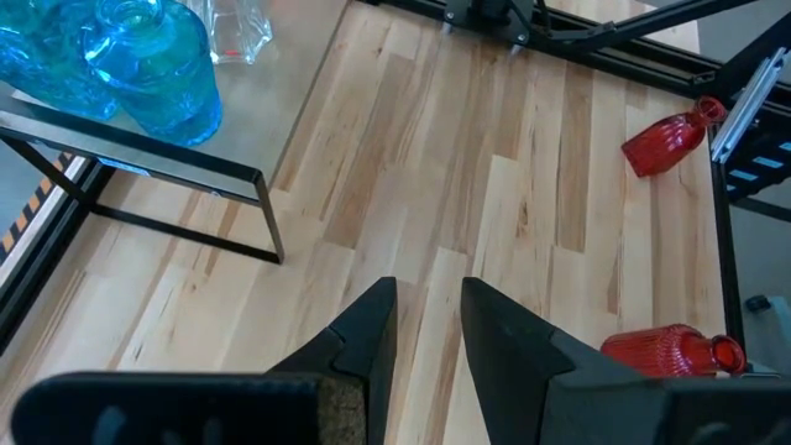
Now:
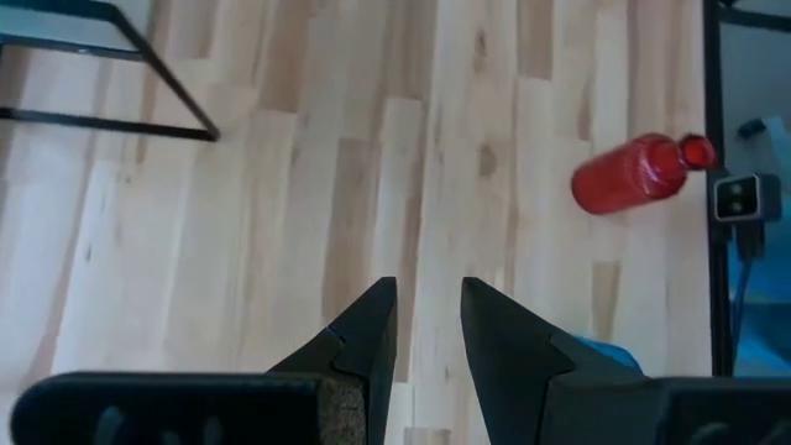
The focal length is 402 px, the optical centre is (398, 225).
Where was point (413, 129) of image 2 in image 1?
[458, 279]
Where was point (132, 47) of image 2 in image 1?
[256, 197]
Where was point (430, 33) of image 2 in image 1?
[481, 198]
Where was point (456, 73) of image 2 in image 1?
[501, 235]
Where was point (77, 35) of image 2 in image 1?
[218, 184]
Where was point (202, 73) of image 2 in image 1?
[280, 203]
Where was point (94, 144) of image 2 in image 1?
[172, 250]
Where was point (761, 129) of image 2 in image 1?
[767, 304]
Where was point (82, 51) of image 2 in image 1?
[213, 192]
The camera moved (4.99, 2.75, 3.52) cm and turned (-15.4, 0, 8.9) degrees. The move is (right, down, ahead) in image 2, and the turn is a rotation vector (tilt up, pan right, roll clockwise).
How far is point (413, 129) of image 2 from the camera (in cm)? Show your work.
In image 1: (458, 279)
Lens distortion: small
With the camera's turn undone = (458, 279) rotated by (15.4, 0, -8.9) degrees = (457, 161)
Parallax in x = 457 - 413 = 44 px
Pixels from centre = 457 - 398 = 59 px
Depth = (focal length * move right - pixels from centre * move ahead) / parallax = (402 * 4.99 - 59 * 3.52) / 44 = (2005.98 - 207.68) / 44 = 1798.3 / 44 = 40.9 cm
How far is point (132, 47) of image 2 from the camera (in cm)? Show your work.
In image 1: (256, 197)
Lens distortion: small
With the camera's turn undone = (256, 197) rotated by (15.4, 0, -8.9) degrees = (238, 108)
Parallax in x = 238 - 132 = 106 px
Pixels from centre = 238 - 398 = -160 px
Depth = (focal length * move right - pixels from centre * move ahead) / parallax = (402 * 4.99 - (-160) * 3.52) / 106 = (2005.98 - (-563.2)) / 106 = 2569.18 / 106 = 24.2 cm
